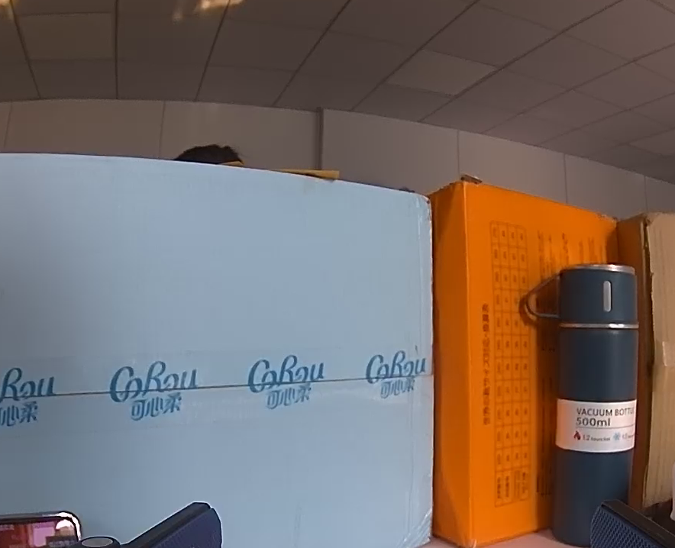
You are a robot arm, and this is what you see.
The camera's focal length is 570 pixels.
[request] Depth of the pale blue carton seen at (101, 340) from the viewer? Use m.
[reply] That's 0.300 m.
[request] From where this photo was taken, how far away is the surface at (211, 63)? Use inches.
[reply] Roughly 134.7 in from the viewpoint.
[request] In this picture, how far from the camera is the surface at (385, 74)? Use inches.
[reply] The surface at (385, 74) sits about 142.3 in away.
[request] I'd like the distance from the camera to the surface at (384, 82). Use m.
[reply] Looks like 3.755 m.
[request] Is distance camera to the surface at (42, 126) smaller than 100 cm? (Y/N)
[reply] N
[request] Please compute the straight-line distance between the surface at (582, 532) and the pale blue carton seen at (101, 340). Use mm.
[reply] Around 364 mm, point to point.
